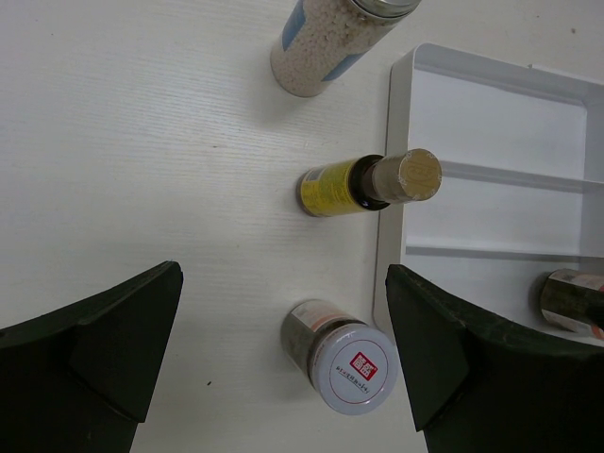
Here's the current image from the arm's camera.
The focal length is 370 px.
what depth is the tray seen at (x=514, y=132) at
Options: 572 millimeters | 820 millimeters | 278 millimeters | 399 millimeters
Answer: 399 millimeters
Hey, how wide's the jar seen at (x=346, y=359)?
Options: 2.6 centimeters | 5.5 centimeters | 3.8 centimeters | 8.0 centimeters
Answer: 5.5 centimeters
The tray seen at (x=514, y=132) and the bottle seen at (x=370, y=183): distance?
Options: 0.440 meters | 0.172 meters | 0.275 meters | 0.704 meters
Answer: 0.275 meters
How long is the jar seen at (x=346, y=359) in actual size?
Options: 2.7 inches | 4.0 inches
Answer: 4.0 inches
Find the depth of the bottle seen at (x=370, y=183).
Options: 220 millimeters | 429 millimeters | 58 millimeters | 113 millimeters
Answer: 220 millimeters
